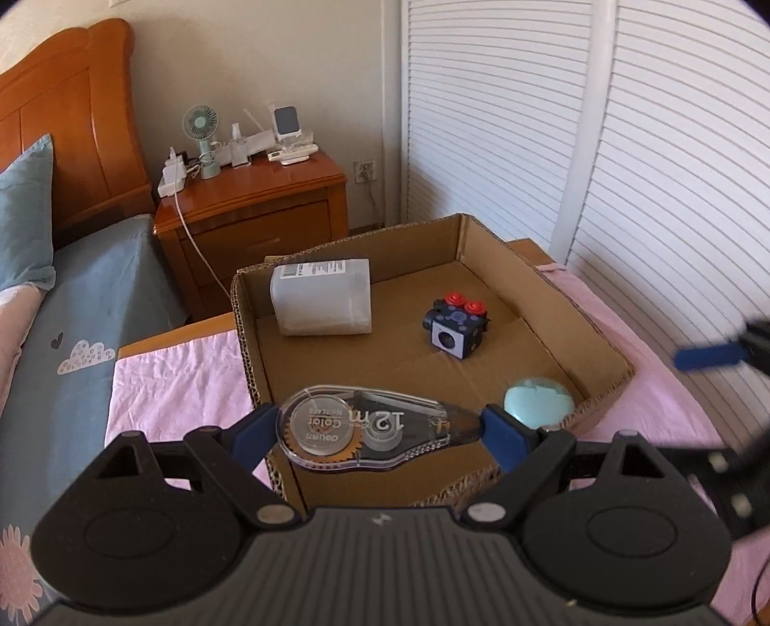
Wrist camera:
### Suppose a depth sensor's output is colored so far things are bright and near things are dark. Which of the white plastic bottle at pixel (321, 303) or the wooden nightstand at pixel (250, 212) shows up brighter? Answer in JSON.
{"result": "the wooden nightstand"}

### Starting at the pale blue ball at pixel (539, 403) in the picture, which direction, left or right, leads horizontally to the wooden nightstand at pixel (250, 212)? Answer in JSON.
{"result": "left"}

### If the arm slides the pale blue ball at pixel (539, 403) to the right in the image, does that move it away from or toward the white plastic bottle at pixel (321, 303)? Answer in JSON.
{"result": "away from"}

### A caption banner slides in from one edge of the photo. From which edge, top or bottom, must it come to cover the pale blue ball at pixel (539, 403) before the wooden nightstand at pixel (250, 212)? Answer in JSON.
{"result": "bottom"}

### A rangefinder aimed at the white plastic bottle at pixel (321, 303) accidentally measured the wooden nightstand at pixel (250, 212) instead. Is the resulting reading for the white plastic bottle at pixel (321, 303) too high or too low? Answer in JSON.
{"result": "too high"}

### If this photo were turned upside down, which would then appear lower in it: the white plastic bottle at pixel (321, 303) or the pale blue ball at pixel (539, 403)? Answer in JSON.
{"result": "the white plastic bottle"}

